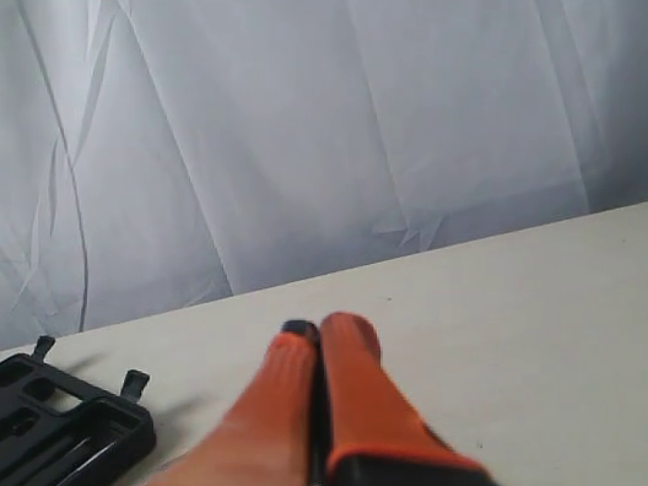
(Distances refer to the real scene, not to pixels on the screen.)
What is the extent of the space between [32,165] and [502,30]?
633mm

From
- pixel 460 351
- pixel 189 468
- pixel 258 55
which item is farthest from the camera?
pixel 258 55

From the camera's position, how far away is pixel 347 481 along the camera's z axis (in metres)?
0.07

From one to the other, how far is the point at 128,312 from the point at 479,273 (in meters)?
0.51

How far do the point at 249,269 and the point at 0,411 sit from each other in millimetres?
358

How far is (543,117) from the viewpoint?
29.20 inches

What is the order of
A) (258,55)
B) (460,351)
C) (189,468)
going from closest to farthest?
(189,468), (460,351), (258,55)

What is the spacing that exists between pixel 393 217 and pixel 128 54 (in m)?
0.40

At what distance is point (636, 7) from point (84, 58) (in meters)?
0.66

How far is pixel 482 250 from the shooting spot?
2.311ft

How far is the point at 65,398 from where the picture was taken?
59.2cm

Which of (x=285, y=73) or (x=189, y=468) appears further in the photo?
(x=285, y=73)

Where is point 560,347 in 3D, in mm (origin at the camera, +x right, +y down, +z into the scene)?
(192, 85, 502)

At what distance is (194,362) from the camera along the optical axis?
0.63 metres

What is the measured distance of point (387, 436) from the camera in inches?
3.07

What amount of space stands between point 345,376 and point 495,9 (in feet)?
2.28

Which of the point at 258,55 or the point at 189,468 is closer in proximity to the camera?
the point at 189,468

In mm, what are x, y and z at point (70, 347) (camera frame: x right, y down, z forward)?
(-304, 125, 741)

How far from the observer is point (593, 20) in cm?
69.0

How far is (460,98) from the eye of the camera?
2.421 ft

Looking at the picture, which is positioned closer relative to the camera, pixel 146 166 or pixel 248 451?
pixel 248 451

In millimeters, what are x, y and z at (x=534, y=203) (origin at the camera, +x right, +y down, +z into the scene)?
(274, -52, 790)

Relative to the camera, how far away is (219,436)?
78 mm
